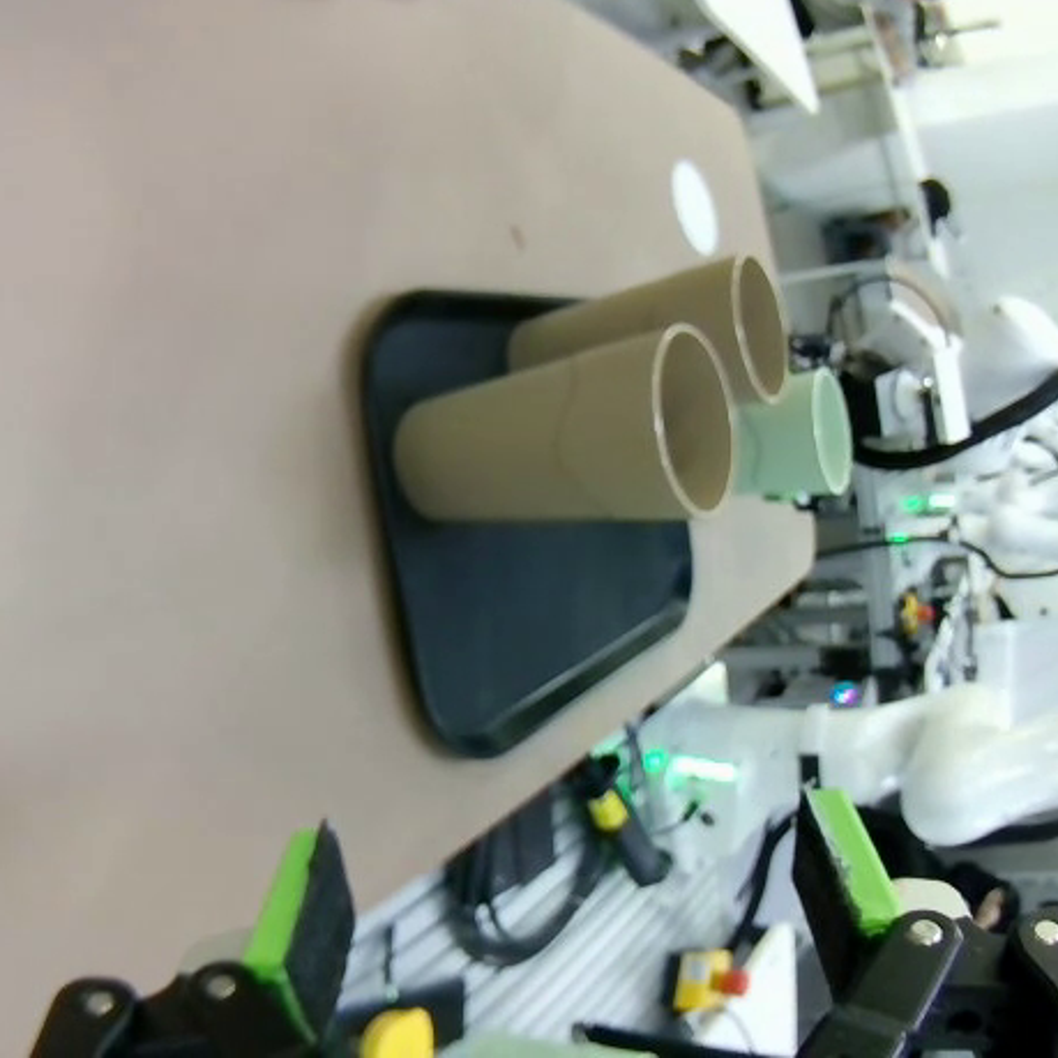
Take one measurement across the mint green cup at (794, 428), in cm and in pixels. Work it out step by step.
True size ≈ 8.1 cm
Opposite edges: (794, 374), (794, 494)
Size in pixels = 494 - 374 = 120 px
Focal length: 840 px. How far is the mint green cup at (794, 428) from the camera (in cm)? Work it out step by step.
Depth = focal length · true size / size in pixels = 840 · 8.1 / 120 = 56.7 cm
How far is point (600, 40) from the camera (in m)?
0.683
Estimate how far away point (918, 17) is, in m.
2.953
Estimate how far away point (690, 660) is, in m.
0.699
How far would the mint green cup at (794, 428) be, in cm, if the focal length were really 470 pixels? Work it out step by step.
Depth = focal length · true size / size in pixels = 470 · 8.1 / 120 = 31.7 cm
